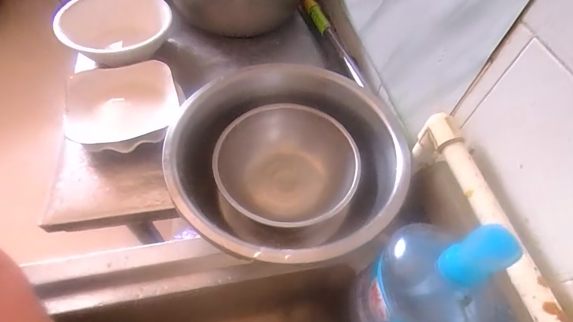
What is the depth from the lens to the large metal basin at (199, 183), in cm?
50.8
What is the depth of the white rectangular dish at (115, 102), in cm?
63.2
